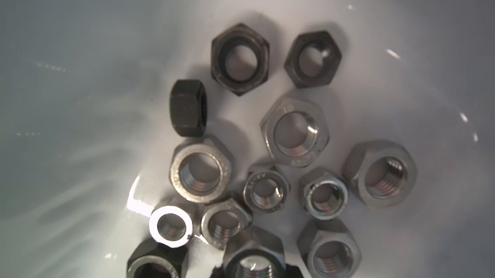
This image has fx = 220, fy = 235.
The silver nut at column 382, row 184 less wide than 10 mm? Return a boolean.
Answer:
False
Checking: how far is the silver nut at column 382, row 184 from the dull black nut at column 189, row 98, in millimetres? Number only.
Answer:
89
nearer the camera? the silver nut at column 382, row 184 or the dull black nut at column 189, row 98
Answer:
dull black nut
